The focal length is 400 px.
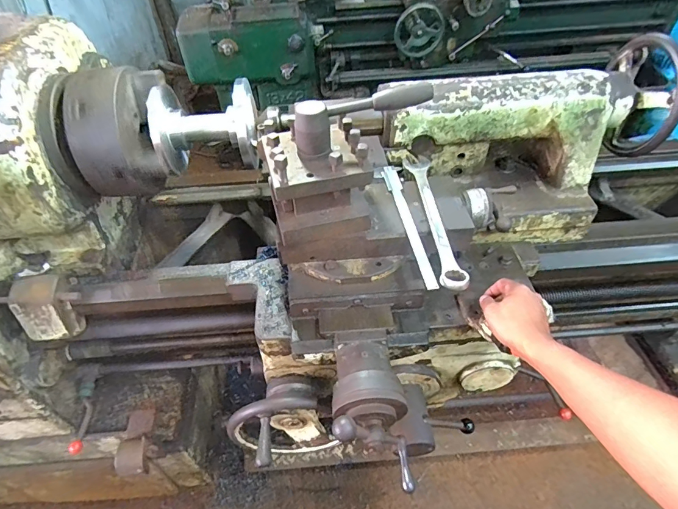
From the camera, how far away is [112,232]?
846 mm

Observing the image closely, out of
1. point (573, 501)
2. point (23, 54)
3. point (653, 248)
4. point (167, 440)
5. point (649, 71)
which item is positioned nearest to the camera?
point (23, 54)

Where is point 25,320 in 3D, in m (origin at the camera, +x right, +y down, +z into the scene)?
(-0.580, 0.121, 0.721)

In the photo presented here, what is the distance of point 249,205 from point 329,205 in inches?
17.88

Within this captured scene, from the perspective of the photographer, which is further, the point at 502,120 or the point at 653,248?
the point at 653,248

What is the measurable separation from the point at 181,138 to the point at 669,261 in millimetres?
1001

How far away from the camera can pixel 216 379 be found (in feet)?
4.54

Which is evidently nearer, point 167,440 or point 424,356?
point 424,356

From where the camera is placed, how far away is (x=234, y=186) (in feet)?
3.39

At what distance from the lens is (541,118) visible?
751 millimetres

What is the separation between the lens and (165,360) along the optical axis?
99.5cm

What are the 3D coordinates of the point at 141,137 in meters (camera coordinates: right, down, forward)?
(-0.360, -0.213, 0.720)

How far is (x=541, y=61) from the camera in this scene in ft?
6.84

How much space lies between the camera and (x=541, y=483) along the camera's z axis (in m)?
1.30

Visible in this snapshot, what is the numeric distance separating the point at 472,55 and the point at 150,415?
2176 millimetres

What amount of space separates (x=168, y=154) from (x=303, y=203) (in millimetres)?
288

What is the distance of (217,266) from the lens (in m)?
0.83

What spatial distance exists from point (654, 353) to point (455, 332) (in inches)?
32.93

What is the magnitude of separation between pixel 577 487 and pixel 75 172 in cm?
160.9

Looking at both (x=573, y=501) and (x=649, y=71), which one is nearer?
(x=573, y=501)

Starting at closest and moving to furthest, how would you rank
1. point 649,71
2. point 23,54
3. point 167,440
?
point 23,54 → point 167,440 → point 649,71

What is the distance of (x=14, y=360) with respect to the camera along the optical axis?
2.497 feet

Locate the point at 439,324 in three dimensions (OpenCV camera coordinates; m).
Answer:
(0.162, 0.115, 0.660)
